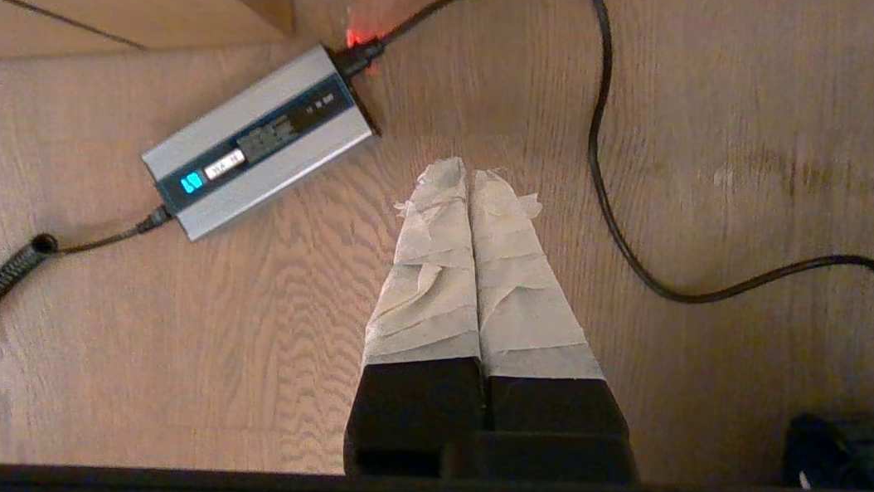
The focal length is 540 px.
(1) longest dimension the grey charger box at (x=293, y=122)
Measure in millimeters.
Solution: Around 223 mm long.
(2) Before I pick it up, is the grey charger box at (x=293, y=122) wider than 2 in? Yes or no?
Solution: yes
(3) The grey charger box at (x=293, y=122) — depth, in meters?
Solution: 0.535 m, roughly.
